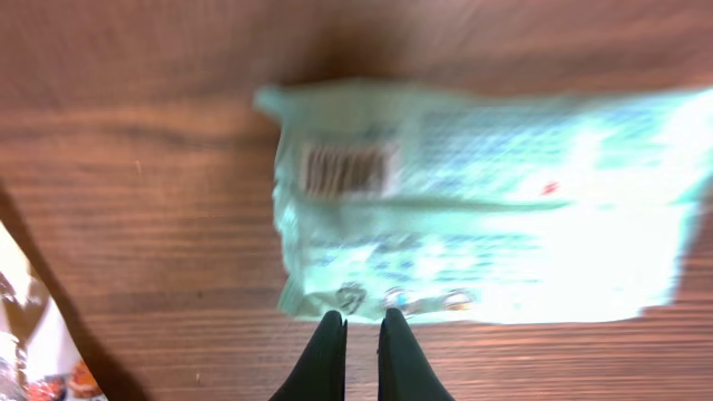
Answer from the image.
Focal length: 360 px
**Which side of the barcode located at <345, 170>, right or left from the camera's view, is nearer to the packet located at <476, 207> for a hand to reach in?**
Right.

**Copying the photo's arrangement of the packet located at <476, 207> and the barcode located at <345, 170> onto a shelf, which side would the packet located at <476, 207> occupy, left or right?**
Right.

